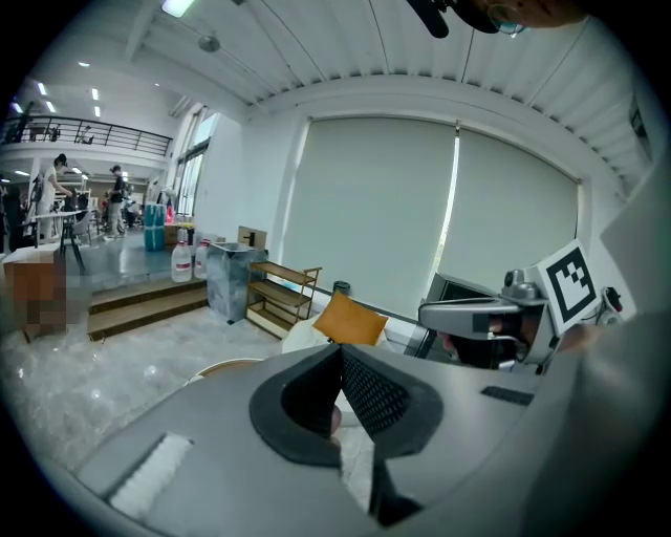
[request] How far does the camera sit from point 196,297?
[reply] 5 feet
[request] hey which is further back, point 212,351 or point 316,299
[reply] point 316,299
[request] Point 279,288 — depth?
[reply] 5 feet
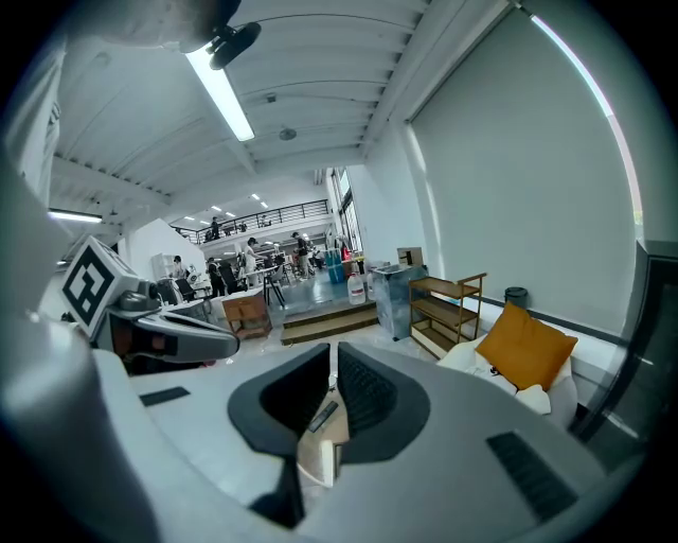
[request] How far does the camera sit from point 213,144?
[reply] 4 feet
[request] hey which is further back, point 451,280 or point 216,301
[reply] point 216,301
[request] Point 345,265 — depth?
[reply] 14 feet
